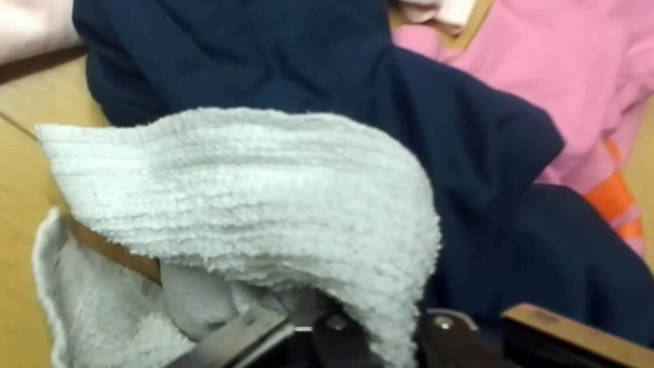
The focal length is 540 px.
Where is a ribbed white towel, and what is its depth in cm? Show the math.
Location: (272, 198)
Opposite edges: (215, 274), (299, 115)
Span in the image = √((299 − 215)² + (274 − 115)²) = 180 px
Physical span ≈ 4.8 cm
Depth = focal length × physical span ÷ span in the image = 540 × 4.8 ÷ 180 = 14.4 cm
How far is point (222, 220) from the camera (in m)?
0.140
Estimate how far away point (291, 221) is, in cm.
13.3
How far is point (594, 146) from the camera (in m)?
0.271
